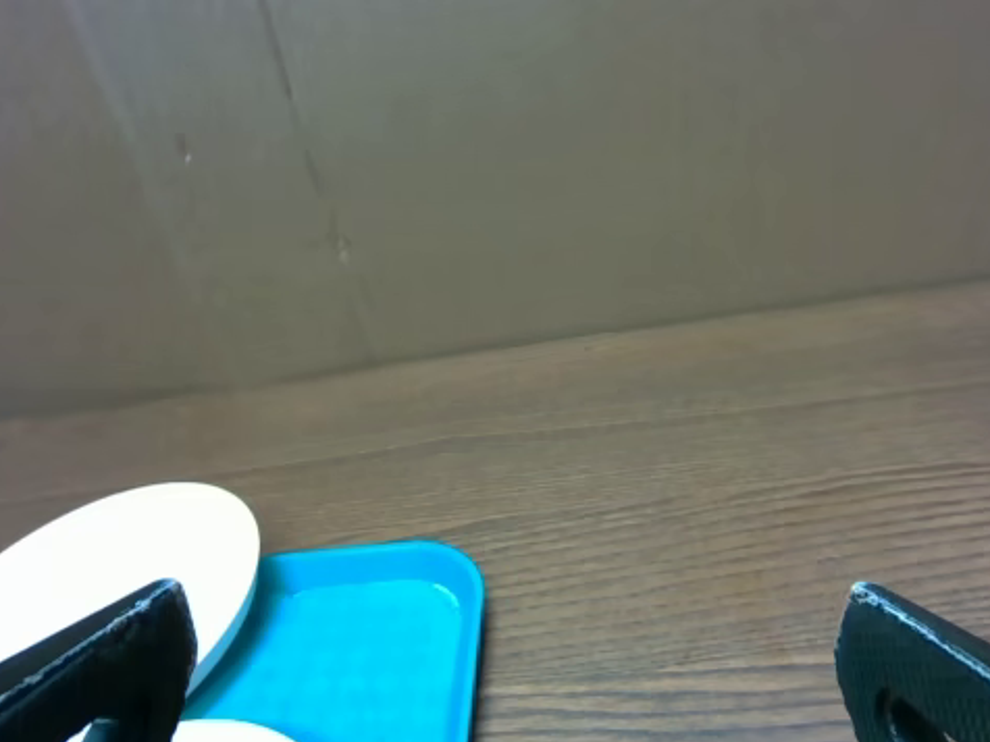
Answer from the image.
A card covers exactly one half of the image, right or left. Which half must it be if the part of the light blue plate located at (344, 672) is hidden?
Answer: left
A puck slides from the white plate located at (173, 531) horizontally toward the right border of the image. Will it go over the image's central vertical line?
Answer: yes
